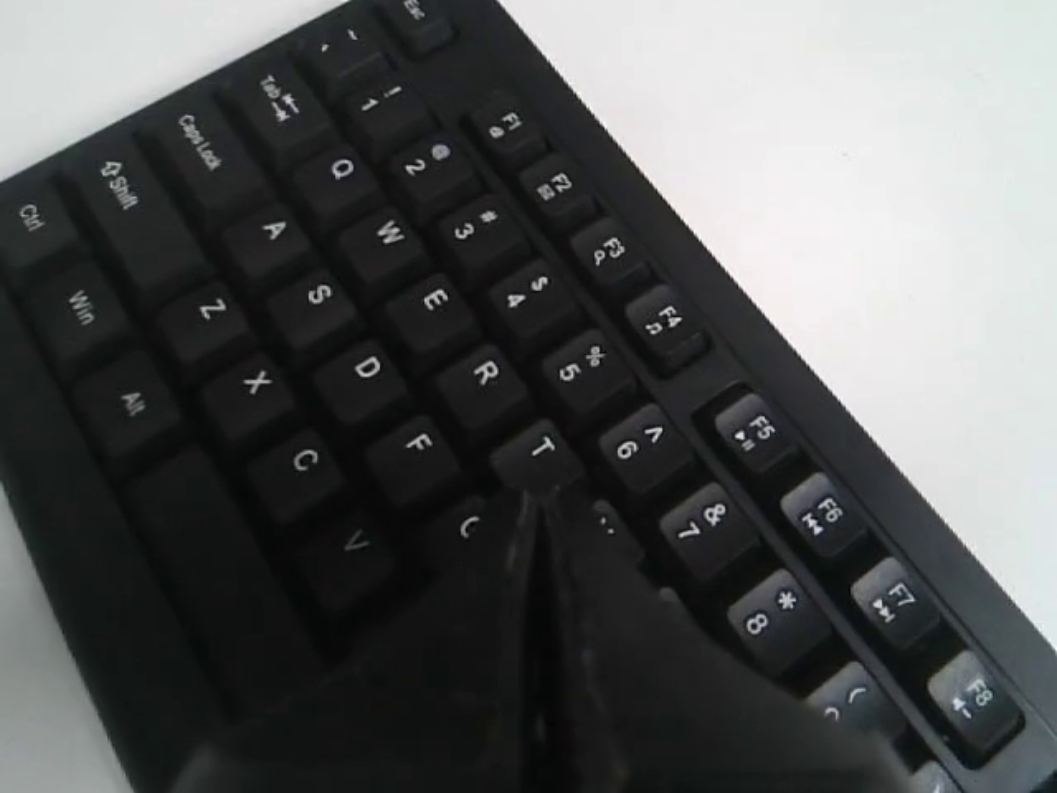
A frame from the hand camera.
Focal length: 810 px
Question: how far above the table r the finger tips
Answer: To bring its tips level with the table, the hand must descend 5 centimeters.

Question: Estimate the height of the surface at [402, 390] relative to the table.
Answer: Relative to the table, the height of the surface at [402, 390] is 2 centimeters.

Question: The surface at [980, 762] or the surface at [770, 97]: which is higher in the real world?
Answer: The one that's higher is the surface at [980, 762].

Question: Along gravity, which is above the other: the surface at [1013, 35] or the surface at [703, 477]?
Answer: The one that's higher is the surface at [703, 477].

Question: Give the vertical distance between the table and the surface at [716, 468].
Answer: Measured up from the table, the surface at [716, 468] is at 2 centimeters.

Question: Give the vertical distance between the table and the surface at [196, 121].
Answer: Measured up from the table, the surface at [196, 121] is at 2 centimeters.

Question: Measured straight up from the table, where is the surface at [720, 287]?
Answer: The surface at [720, 287] is 2 centimeters above the table.

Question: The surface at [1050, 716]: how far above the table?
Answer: Measured up from the table, the surface at [1050, 716] is at 2 centimeters.

